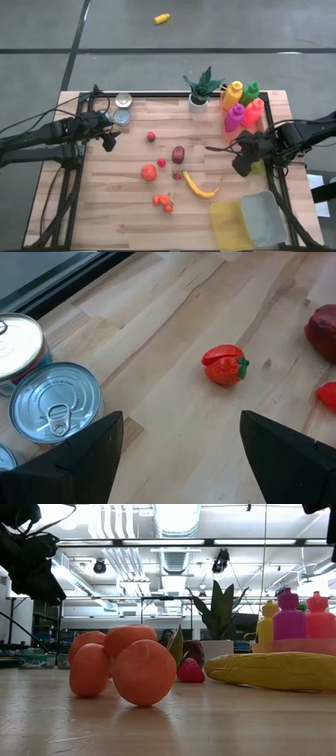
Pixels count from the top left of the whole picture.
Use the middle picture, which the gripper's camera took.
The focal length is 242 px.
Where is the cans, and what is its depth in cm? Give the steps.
Pixel: (55, 401)
Edge pixels: (14, 426), (95, 378)
Span in pixels = sqrt((95 - 14)**2 + (426 - 378)**2) = 94 px
True span ~ 8.4 cm
Depth = focal length * true span / span in pixels = 242 * 8.4 / 94 = 21.6 cm
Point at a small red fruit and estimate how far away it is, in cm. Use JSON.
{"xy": [226, 365], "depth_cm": 25.8}
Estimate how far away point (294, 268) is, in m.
0.412
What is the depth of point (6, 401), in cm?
26.1
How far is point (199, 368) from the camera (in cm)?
29.8
